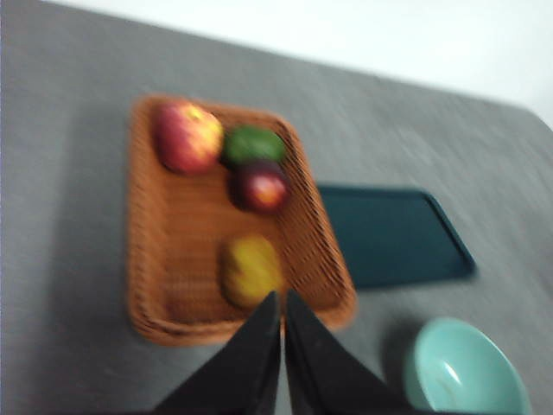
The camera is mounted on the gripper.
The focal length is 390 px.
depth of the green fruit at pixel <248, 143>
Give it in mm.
That's 457mm.
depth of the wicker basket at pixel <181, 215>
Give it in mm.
That's 415mm.
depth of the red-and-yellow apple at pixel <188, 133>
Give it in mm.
That's 410mm.
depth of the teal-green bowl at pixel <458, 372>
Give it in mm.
That's 425mm.
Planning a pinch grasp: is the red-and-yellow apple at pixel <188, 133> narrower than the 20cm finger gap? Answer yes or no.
yes
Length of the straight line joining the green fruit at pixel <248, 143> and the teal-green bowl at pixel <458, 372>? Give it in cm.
About 34.3cm.
